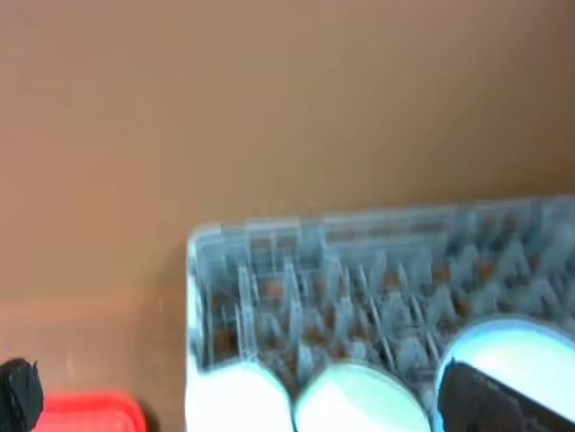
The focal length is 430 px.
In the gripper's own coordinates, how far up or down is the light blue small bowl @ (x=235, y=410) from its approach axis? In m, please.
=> down: 0.22m
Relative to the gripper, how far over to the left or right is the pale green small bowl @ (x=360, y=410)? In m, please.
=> right: 0.10m
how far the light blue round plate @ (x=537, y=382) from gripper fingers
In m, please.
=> roughly 0.35m
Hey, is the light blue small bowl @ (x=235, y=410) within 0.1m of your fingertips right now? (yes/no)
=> no
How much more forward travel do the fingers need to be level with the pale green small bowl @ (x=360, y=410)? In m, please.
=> roughly 0.18m
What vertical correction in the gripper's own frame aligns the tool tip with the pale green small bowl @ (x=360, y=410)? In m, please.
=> down: 0.21m
